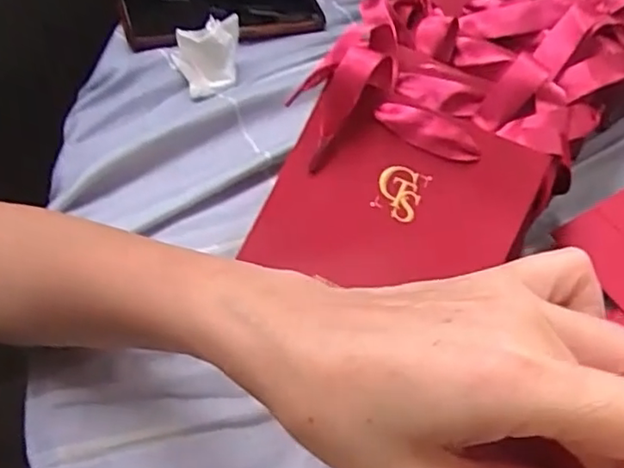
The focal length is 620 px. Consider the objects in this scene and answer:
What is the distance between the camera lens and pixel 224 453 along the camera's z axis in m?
0.304

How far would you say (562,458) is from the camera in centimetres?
17.8

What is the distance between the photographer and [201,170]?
0.414 m

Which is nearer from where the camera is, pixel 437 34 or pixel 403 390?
pixel 403 390

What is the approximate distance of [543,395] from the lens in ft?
0.497

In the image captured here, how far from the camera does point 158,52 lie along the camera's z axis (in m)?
0.477

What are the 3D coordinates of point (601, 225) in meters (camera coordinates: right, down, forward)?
(0.184, -0.005, 0.393)

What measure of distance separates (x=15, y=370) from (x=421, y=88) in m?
1.056

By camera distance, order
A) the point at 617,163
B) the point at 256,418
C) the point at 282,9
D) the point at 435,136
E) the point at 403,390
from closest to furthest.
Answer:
the point at 403,390 < the point at 256,418 < the point at 435,136 < the point at 617,163 < the point at 282,9

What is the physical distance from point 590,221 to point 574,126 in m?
0.062

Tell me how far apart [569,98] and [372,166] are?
136 millimetres

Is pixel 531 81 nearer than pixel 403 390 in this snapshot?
No

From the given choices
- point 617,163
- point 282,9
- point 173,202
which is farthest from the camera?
point 282,9

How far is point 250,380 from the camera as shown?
19.0 centimetres

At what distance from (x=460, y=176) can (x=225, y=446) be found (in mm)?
196

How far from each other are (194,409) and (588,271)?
0.204 meters

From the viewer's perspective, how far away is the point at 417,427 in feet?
0.533

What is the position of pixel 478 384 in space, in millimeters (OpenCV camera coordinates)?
(41, 38, 154)

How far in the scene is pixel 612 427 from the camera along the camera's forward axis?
151 mm

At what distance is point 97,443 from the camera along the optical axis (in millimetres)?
300

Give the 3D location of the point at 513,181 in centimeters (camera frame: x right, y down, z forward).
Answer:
(11.4, -2.9, 34.9)

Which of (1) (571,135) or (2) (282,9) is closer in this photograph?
(1) (571,135)

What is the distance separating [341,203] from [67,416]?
18.9cm
